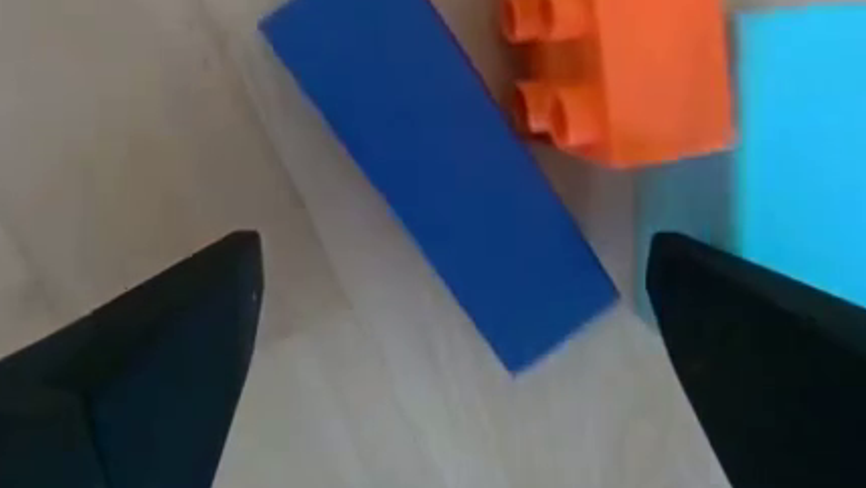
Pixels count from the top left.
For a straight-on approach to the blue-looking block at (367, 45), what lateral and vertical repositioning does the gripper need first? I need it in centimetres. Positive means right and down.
-1.3, -3.7
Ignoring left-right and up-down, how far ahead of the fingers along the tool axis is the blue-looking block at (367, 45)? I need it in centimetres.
0.5
